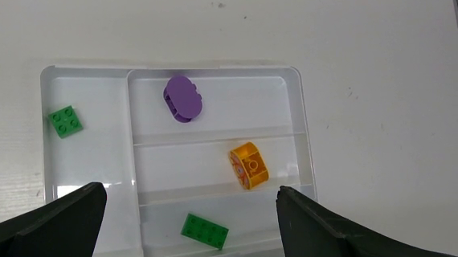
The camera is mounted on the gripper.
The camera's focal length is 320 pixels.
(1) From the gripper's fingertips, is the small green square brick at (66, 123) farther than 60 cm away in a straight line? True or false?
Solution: False.
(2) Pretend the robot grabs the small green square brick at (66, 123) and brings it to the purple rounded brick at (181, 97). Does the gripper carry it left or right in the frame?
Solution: Right.
